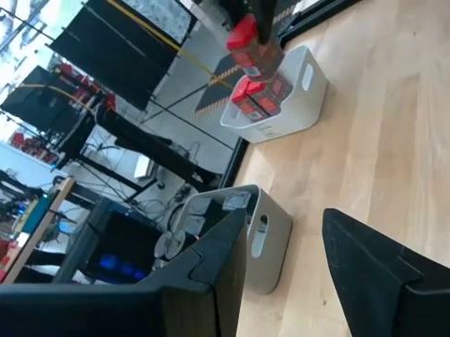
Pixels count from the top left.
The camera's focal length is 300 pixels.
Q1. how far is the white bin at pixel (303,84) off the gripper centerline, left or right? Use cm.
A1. 7 cm right

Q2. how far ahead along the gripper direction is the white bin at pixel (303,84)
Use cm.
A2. Around 44 cm

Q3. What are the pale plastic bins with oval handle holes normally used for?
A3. Storing or carrying small items

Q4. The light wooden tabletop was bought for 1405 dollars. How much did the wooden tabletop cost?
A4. The wooden tabletop cost 1405 dollars.

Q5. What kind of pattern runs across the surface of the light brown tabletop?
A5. Wood grain

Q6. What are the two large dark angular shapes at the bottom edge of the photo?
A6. The gripper's fingers

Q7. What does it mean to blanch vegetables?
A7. Boil briefly, then cool in ice water

